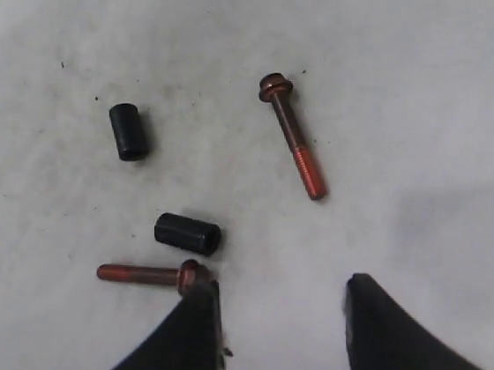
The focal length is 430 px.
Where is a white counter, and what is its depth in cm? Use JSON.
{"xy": [452, 92], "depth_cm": 20.1}
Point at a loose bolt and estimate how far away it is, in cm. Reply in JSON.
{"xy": [292, 135], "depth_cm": 21.9}
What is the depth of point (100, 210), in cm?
25.6
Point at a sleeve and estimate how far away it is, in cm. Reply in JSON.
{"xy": [129, 131], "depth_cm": 24.2}
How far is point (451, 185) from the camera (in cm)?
19.5
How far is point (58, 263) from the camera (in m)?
0.258
